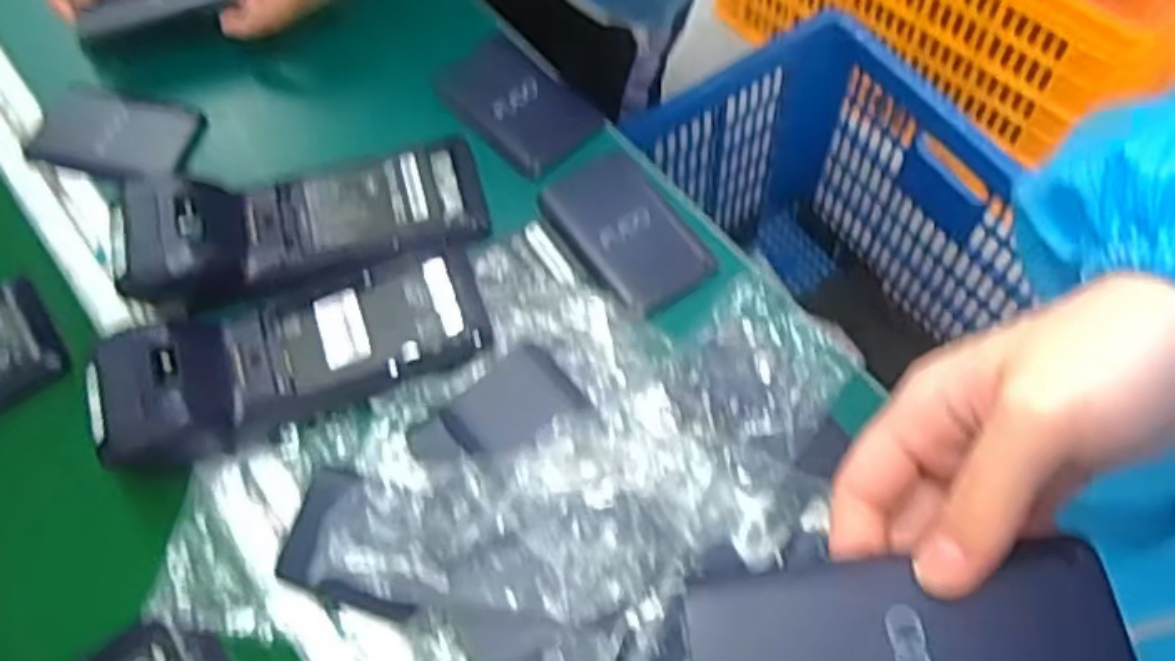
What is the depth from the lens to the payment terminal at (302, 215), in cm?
60.3
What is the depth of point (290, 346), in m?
0.535
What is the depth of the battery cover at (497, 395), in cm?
54.0
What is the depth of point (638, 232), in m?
0.608
